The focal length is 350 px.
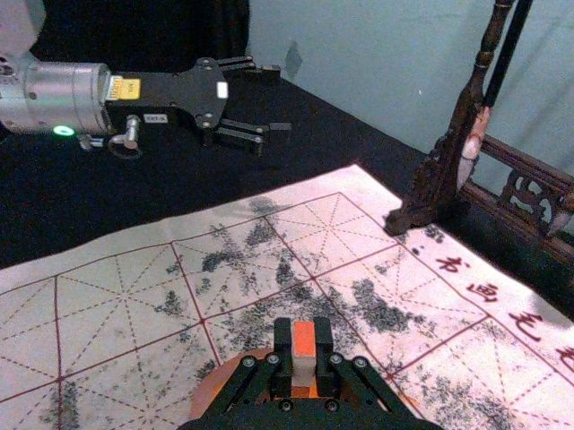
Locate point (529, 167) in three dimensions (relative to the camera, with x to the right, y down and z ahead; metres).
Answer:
(0.177, -0.035, 0.253)

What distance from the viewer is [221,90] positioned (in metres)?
0.293

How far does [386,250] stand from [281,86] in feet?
1.595

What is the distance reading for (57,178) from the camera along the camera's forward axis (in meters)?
0.425

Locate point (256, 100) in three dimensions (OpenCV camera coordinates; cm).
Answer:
(-5.1, -20.9, 64.4)

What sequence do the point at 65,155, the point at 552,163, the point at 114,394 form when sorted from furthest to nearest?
the point at 65,155 → the point at 552,163 → the point at 114,394

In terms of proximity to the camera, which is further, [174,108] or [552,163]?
[552,163]

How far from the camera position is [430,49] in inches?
17.05

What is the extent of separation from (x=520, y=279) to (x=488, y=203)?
2.84 inches

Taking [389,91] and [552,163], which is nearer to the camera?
[552,163]

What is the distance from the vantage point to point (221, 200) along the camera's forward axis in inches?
15.56

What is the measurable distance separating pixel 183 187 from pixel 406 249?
0.840 feet

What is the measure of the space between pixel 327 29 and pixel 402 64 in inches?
7.00

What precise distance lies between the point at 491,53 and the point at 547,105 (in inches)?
5.00

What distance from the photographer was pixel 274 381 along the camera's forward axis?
0.435 feet

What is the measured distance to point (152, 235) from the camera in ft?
1.137

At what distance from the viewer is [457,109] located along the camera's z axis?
0.955 ft

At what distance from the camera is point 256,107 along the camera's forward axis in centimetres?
62.0

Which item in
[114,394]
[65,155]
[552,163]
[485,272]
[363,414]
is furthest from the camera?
[65,155]

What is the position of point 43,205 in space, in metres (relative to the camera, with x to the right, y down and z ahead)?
(-0.263, -0.011, 0.382)

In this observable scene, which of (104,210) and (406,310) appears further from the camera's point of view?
(104,210)

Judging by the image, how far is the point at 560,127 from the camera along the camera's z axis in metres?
0.334

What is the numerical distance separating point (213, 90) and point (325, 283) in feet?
0.615
